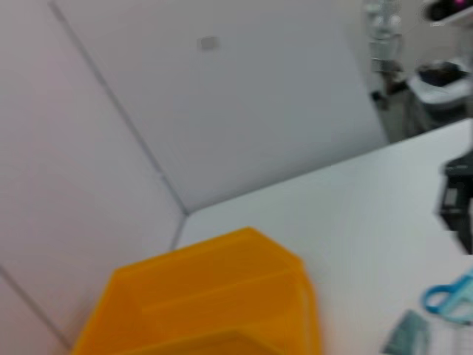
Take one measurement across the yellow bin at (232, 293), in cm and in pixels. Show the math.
Actual size: about 22.8 cm
Edges: (105, 291), (312, 291)
Size in pixels = 312 - 105 = 207 px
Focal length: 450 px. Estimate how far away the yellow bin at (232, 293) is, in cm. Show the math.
Depth = focal length * actual size / size in pixels = 450 * 22.8 / 207 = 49.6 cm
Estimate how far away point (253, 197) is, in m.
0.799
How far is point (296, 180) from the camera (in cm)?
78.1
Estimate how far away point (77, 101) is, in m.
0.679
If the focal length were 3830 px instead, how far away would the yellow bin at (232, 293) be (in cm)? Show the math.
Depth = focal length * actual size / size in pixels = 3830 * 22.8 / 207 = 421.9 cm
